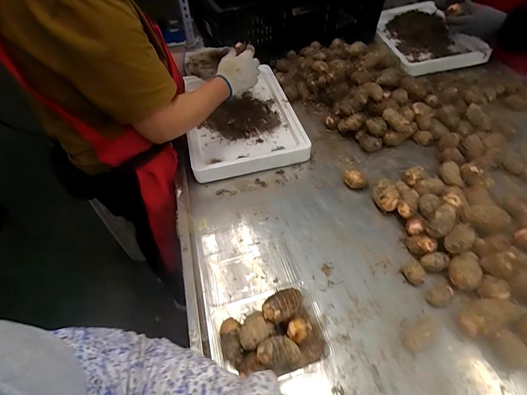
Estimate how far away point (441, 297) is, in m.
0.533
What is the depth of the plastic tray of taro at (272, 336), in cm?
50.4
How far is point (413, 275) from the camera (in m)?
0.568
